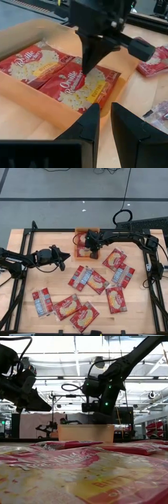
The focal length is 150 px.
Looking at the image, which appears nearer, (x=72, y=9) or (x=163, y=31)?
(x=72, y=9)

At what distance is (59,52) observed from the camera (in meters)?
0.343

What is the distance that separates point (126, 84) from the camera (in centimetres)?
29.1

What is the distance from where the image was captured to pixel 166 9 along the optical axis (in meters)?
3.304

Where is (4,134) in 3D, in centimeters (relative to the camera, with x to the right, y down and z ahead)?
(-10.7, 6.8, 20.7)

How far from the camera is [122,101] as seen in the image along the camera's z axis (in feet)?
0.877

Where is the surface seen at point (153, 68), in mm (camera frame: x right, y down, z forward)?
(156, -35, 332)

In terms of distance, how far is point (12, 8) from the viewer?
9.968 feet

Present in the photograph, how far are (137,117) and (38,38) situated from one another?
0.343 meters

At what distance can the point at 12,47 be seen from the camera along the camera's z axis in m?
0.317

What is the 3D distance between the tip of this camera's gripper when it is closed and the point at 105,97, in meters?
0.150

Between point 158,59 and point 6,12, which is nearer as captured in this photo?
point 158,59

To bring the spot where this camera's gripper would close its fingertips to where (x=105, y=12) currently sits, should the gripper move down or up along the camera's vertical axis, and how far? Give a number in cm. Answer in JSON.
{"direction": "up", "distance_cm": 9.9}

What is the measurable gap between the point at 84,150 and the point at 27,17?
316.4 centimetres

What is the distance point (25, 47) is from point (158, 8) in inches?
153.95

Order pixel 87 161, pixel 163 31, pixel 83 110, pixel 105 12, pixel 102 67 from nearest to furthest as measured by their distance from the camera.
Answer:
pixel 87 161, pixel 105 12, pixel 83 110, pixel 102 67, pixel 163 31

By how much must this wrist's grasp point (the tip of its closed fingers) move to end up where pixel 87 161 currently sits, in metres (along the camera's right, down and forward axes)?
(-0.014, 0.004, -0.062)

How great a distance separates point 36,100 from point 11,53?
17.3 cm

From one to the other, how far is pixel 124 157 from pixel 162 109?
7.84 inches

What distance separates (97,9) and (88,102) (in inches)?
5.29

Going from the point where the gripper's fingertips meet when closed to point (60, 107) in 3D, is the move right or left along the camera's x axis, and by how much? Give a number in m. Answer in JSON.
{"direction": "left", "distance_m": 0.042}

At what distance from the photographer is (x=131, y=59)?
0.304m

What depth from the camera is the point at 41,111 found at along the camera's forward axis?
0.215 metres

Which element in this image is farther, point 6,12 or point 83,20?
point 6,12

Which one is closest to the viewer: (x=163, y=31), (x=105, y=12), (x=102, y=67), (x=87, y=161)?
(x=87, y=161)

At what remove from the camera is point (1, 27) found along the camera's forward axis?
237.3 cm

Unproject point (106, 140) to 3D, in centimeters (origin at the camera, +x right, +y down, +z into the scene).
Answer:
(3.2, 7.9, 20.7)
